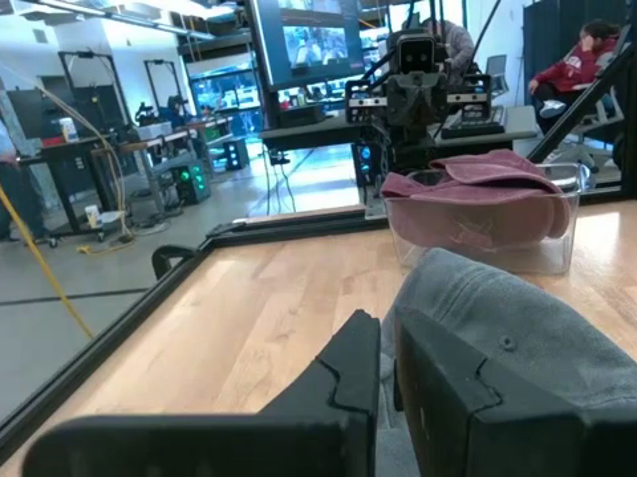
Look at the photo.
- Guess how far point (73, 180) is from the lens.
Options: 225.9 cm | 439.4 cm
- 439.4 cm
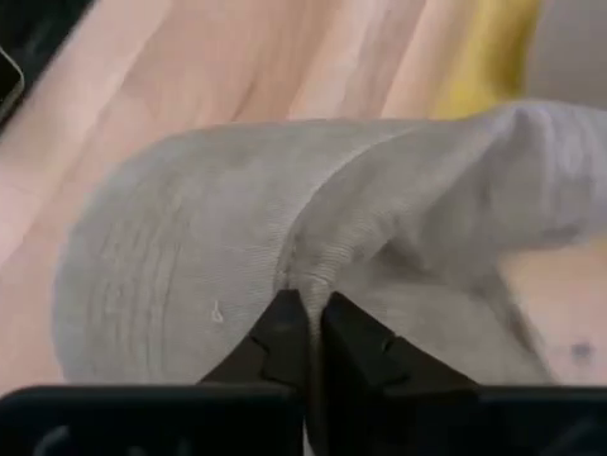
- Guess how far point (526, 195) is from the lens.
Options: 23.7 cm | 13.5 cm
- 13.5 cm
